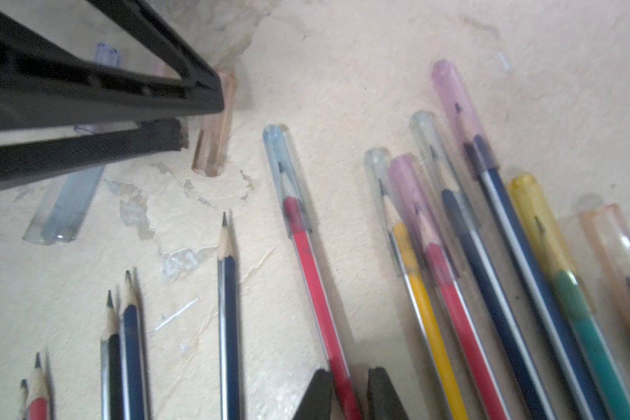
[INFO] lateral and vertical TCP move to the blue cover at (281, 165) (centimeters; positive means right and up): -3.1, 6.1
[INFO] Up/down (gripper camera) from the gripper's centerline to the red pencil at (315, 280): up
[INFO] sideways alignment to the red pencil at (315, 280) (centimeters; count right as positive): -1.4
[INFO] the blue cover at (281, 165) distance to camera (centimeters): 11.8
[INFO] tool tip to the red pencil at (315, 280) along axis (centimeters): 2.5
